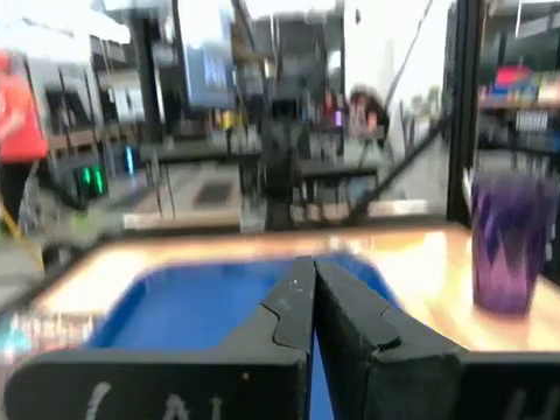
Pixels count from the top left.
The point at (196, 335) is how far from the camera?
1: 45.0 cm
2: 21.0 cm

1

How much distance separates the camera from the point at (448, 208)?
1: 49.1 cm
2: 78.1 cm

2

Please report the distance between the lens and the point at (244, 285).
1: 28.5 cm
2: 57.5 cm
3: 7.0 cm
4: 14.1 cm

2

